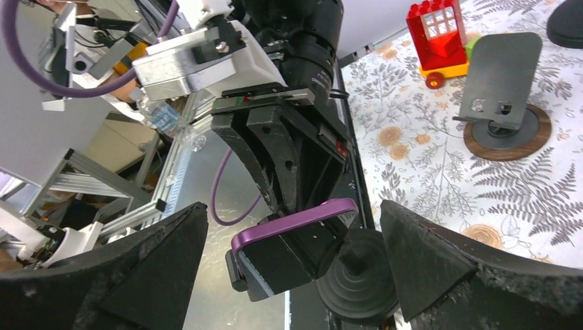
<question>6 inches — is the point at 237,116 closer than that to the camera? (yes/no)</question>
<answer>no</answer>
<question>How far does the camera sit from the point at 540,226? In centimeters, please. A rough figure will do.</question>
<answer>approx. 31 centimeters</answer>
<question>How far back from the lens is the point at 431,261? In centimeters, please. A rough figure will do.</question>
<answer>approx. 9 centimeters</answer>
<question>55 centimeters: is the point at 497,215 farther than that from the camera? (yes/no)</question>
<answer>no</answer>
